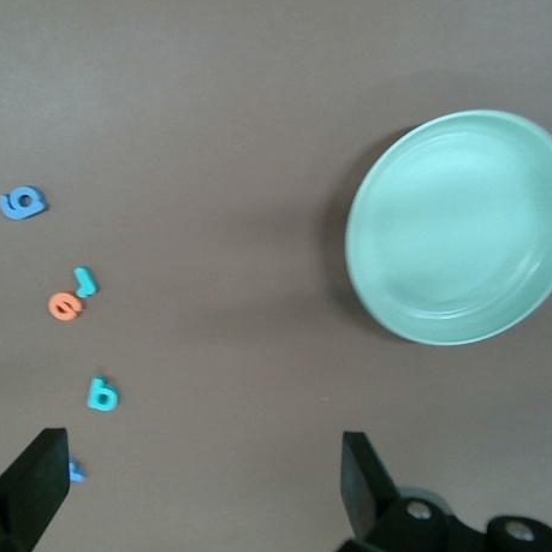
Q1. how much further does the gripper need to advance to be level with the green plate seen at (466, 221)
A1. It's 25.0 cm.

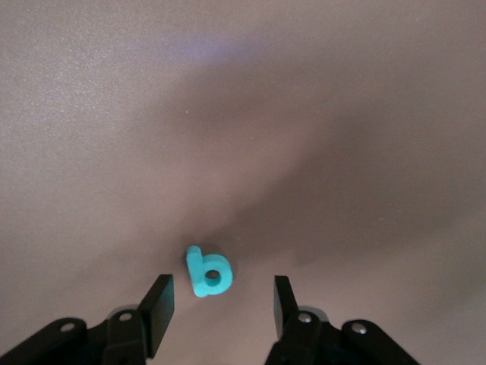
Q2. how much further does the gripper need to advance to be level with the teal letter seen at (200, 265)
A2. It's 1.1 cm.

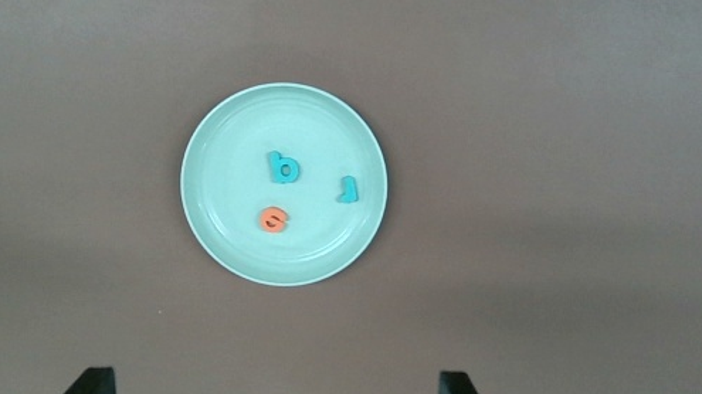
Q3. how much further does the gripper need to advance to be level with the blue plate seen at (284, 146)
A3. It's 38.5 cm.

